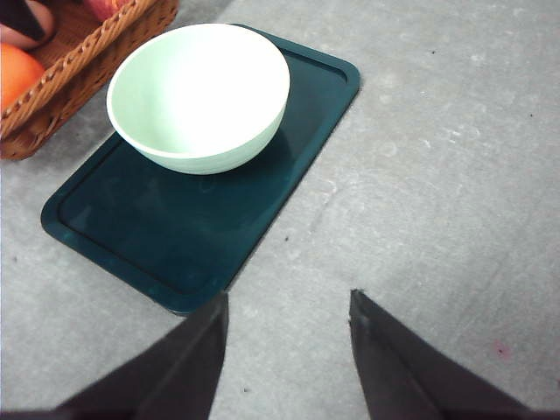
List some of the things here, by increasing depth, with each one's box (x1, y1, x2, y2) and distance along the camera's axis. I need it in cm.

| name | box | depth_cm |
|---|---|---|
| dark green tray | [41, 32, 360, 314] | 29.8 |
| orange fruit | [0, 43, 45, 111] | 31.9 |
| brown wicker basket | [0, 0, 178, 159] | 31.9 |
| light green bowl | [107, 24, 290, 174] | 34.2 |

